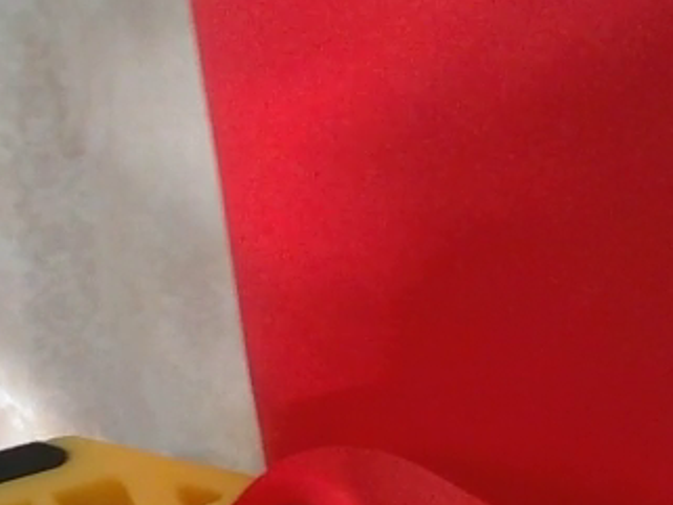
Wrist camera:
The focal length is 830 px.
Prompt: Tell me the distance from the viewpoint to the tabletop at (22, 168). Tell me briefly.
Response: Estimated at 19.4 cm.

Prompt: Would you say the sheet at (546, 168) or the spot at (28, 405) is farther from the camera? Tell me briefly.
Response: Looks like the spot at (28, 405).

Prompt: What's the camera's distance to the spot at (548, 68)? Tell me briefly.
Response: Looks like 8.1 cm.

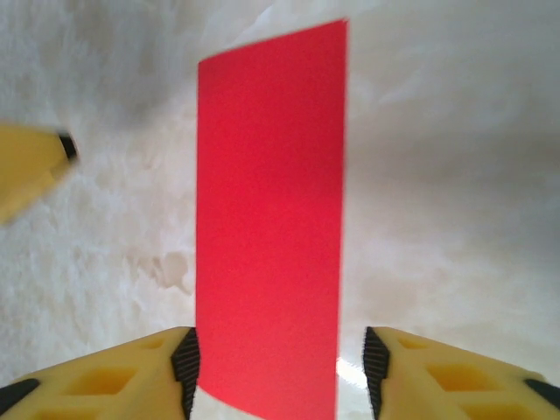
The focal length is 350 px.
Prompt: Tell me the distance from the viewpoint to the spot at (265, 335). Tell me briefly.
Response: Estimated at 18.6 cm.

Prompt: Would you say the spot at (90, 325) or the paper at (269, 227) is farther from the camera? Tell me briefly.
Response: Looks like the spot at (90, 325).

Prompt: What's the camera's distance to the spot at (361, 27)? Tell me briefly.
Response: Looks like 14.7 cm.

